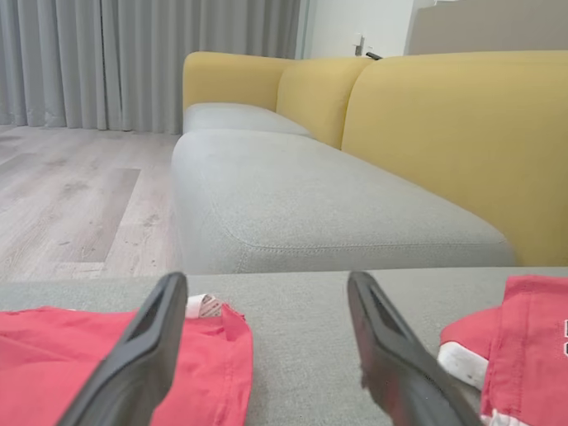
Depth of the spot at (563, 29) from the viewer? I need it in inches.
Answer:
That's 44.4 inches.
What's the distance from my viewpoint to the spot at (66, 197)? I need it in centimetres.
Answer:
The depth is 169.1 centimetres.
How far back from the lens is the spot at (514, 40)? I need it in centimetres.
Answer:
129.2 centimetres.
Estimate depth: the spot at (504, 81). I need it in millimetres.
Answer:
About 902 millimetres.
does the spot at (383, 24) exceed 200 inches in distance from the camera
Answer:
no
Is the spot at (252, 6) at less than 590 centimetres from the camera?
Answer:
yes
